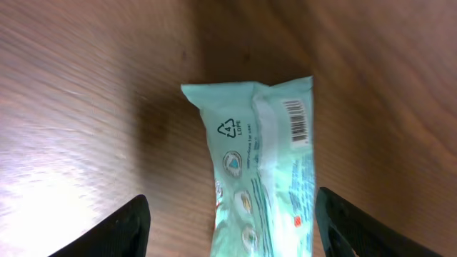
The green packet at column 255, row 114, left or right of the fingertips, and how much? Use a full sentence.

The sideways correction needed to align the end effector with the green packet at column 255, row 114 is 15 mm right.

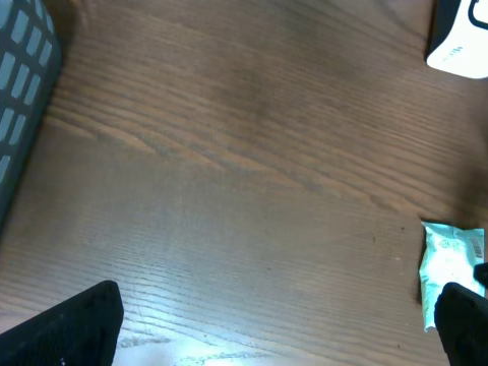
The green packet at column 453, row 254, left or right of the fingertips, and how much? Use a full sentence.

The sideways correction needed to align the end effector with the green packet at column 453, row 254 is 212 mm right.

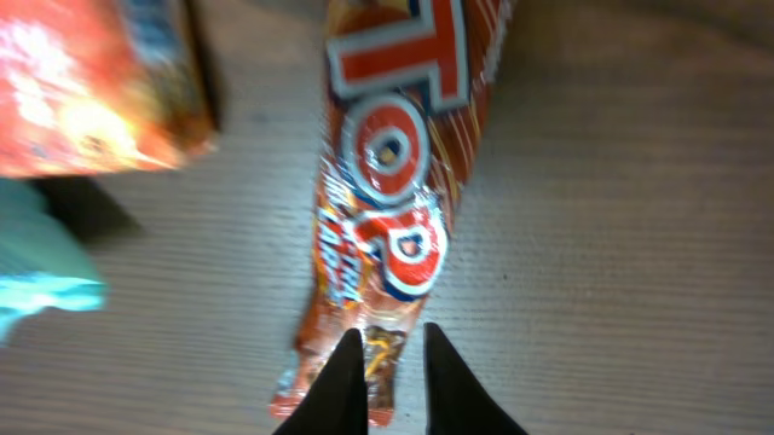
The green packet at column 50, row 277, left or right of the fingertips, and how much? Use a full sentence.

The sideways correction needed to align the end effector with the green packet at column 50, row 277 is 104 mm left.

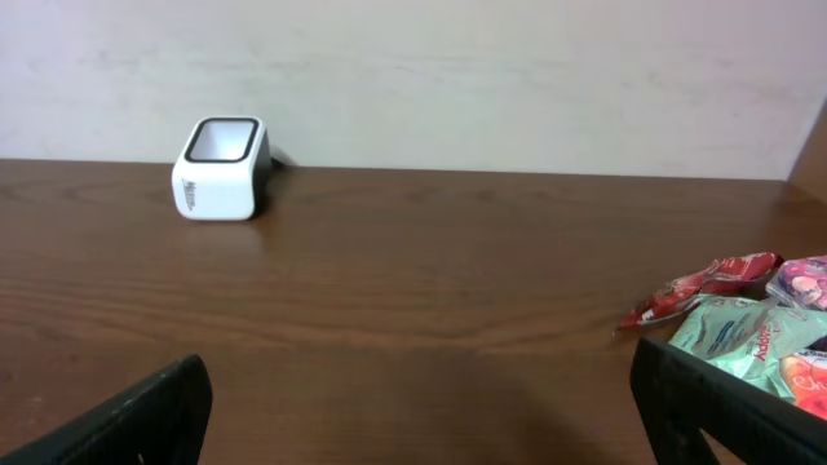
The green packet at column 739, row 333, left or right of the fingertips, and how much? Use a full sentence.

The sideways correction needed to align the end effector with the green packet at column 739, row 333 is 232 mm right.

